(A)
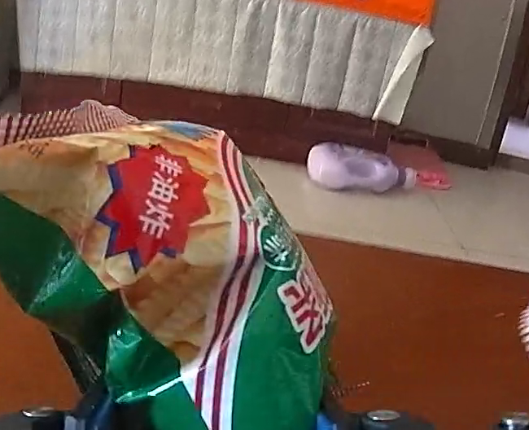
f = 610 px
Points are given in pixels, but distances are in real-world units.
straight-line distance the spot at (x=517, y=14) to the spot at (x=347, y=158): 3.1 feet
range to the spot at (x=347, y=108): 5.8 feet
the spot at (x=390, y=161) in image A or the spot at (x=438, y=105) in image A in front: the spot at (x=390, y=161) in image A
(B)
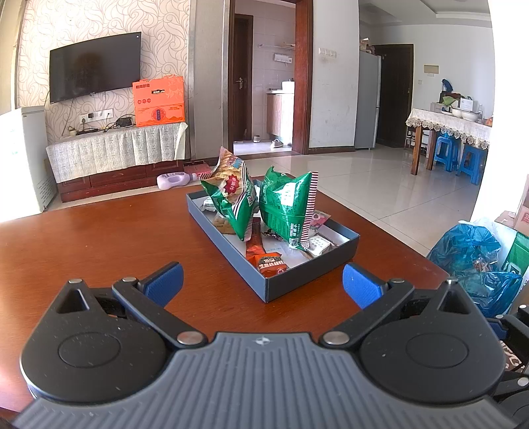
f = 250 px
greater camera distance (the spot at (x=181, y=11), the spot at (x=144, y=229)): the spot at (x=181, y=11)
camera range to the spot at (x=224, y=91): 7.2 feet
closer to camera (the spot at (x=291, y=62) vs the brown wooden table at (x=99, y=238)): the brown wooden table at (x=99, y=238)
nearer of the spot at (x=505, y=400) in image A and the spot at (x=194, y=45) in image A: the spot at (x=505, y=400) in image A
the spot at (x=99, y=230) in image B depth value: 1.4 feet
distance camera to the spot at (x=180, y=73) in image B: 6.5 feet
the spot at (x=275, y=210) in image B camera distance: 1.1 feet
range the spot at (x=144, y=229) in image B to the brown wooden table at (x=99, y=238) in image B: 0.3 feet
